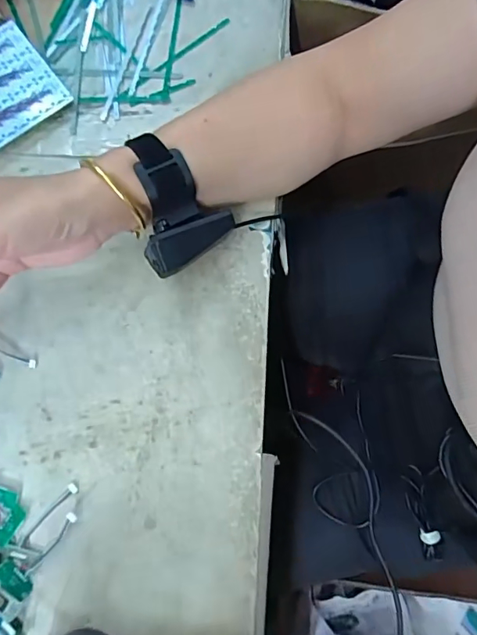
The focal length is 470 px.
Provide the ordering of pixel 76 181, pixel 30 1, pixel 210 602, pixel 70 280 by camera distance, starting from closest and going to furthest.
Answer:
pixel 76 181, pixel 210 602, pixel 70 280, pixel 30 1

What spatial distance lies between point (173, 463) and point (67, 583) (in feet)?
0.372

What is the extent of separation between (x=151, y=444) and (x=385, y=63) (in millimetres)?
334

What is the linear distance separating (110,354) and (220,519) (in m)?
0.153

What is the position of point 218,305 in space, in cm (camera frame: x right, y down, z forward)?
(-1.6, -1.0, 38.3)

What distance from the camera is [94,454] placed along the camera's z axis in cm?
37.1

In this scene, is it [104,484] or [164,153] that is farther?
[104,484]

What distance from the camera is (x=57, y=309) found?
391mm

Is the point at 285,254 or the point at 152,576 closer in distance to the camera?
the point at 152,576

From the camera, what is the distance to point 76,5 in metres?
0.435

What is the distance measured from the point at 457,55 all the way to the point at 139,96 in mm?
267

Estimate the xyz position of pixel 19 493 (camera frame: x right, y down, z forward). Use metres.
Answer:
(-0.167, 0.133, 0.370)

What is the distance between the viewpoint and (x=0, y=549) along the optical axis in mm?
359

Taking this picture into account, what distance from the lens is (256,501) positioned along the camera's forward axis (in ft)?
1.181

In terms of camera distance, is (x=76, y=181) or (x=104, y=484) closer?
(x=76, y=181)

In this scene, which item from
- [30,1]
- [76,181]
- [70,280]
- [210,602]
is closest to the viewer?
[76,181]

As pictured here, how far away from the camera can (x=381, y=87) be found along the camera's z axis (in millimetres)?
329

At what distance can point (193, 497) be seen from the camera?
0.362 meters

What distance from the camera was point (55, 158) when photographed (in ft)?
1.365

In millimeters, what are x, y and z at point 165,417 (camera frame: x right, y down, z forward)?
(-57, 78, 373)

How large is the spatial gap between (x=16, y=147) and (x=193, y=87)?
0.166 metres

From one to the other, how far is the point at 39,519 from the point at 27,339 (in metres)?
0.138

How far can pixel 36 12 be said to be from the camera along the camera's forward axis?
437mm
